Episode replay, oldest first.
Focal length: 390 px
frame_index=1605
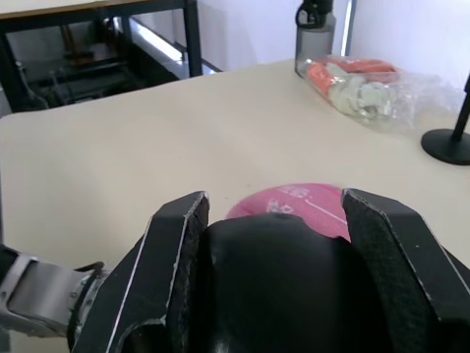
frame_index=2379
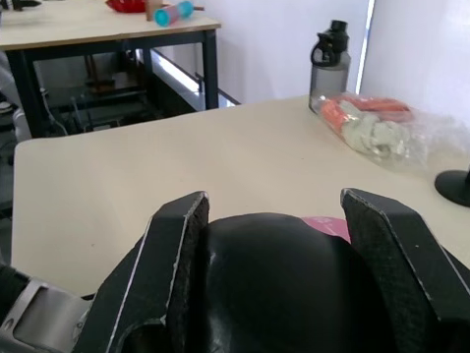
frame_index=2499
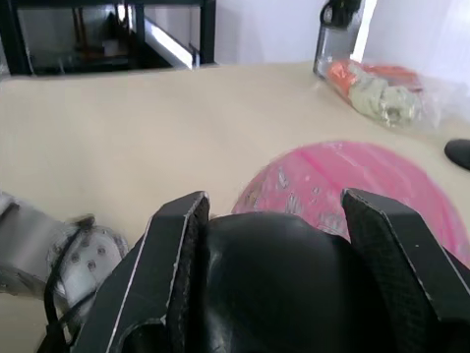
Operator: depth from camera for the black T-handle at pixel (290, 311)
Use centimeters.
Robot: 6.7 centimeters
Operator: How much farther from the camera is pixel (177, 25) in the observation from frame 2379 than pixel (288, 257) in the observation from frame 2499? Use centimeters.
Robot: 149.5 centimeters
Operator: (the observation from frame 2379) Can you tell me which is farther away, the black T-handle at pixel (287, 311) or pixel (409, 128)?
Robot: pixel (409, 128)
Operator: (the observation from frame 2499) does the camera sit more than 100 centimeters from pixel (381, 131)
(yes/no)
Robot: no
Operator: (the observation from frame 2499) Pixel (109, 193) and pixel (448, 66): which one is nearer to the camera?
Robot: pixel (109, 193)
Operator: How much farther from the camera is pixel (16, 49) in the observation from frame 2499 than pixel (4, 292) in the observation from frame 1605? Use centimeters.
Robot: 103.3 centimeters
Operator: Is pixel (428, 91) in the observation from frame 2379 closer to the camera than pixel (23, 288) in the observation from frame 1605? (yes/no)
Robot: no
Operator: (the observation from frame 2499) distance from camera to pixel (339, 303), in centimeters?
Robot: 7.0 centimeters
